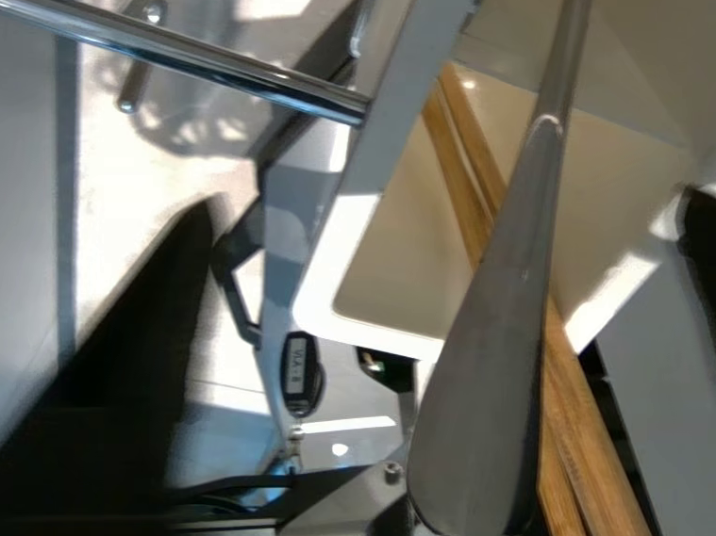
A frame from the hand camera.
Looking through the camera, point column 264, row 276 is about 678 mm away.
Straight-line distance, point column 264, row 276 to point column 364, row 390: 211 mm.
Comparing point column 114, row 225 and point column 256, row 330, the smaller distance from the camera belongs to point column 256, row 330.
Of the two, point column 223, row 175 and point column 281, row 532, the one nearest the camera is point column 281, row 532.
The picture puts point column 364, row 390 at a depth of 784 mm.
